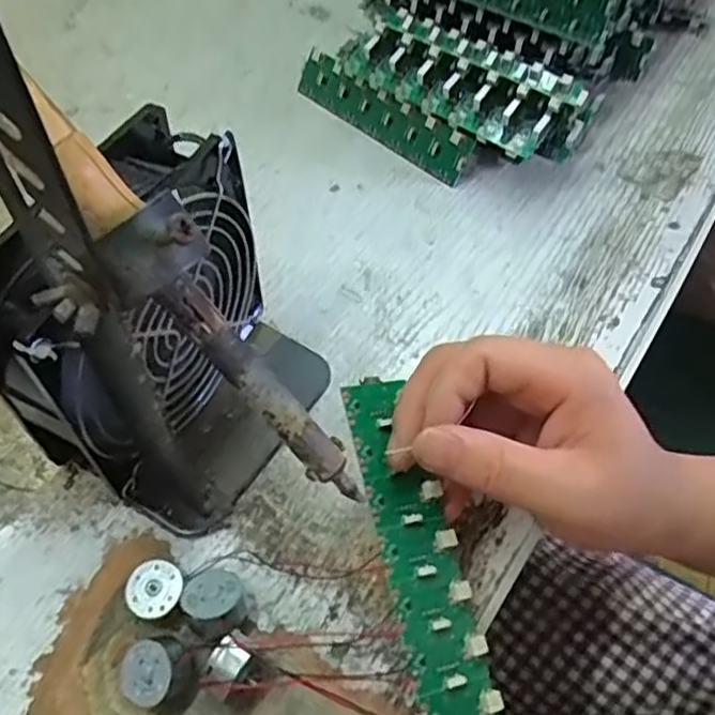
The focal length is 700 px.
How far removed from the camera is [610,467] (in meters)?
0.252

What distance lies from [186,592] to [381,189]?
0.261 m

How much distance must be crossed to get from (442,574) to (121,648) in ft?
0.433

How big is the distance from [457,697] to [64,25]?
0.526 metres

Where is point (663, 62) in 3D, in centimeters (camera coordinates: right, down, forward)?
(21.2, -20.5, 49.0)

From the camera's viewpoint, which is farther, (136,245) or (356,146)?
(356,146)

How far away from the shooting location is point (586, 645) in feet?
1.345

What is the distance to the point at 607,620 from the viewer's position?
1.339 ft

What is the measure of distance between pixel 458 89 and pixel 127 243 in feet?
0.948

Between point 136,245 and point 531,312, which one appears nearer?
point 136,245

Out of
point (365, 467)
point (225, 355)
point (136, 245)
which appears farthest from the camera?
point (365, 467)

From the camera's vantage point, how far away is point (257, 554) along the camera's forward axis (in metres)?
0.302

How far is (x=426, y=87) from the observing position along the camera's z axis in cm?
42.2

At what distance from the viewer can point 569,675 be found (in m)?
0.407

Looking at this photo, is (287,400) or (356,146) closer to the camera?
(287,400)

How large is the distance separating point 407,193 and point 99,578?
0.274 m

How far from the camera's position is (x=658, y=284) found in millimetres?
384

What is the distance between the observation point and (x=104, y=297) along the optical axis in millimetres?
189

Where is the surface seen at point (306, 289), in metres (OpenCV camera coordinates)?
(-0.028, -0.037, 0.382)

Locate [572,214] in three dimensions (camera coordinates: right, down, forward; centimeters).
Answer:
(12.4, -8.3, 40.8)

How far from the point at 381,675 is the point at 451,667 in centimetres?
3.4

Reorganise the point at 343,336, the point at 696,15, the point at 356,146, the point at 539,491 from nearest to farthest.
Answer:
the point at 539,491 < the point at 343,336 < the point at 356,146 < the point at 696,15

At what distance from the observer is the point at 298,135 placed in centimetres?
45.4
